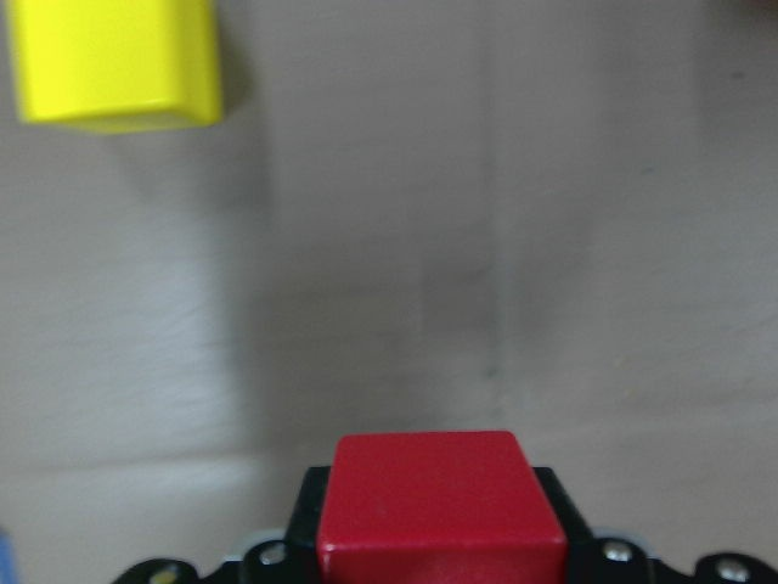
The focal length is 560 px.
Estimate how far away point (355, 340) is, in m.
0.243
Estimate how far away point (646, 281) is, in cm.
23.7
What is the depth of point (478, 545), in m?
0.107
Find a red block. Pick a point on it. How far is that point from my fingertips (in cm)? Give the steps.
Where the fingertips would meet: pixel (435, 496), depth ≈ 16.0 cm
Red block: pixel (430, 507), depth ≈ 11.5 cm
Forward = object depth − fingertip depth = 11.5 − 16.0 = -4.5 cm
Right of the fingertips ≈ -0.5 cm
Down from the fingertips ≈ -1.4 cm
Distance = √(forward² + right² + down²) = √((-4.5)² + (-0.5)² + (-1.4)²) = 4.7 cm
